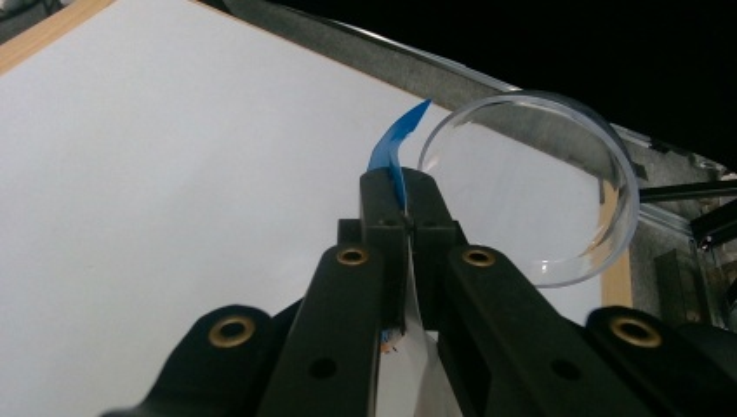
Question: Tell me the distance from the camera to the spot at 28,304. Answer in centimetres. Number only.
Answer: 21.5

Question: How much distance separates the camera from the spot at 571,87, in centimetres? Number only.
Answer: 128.3

Question: What distance is the spot at 106,165 from the camera at, in centimetres? Number only.
Answer: 27.0

Question: Less than 53 cm from the camera: is that where the spot at 668,249 is? Yes or no?
Answer: no

Question: how about the spot at 647,212, is it farther than 300 cm from the camera
Yes or no?
Answer: no

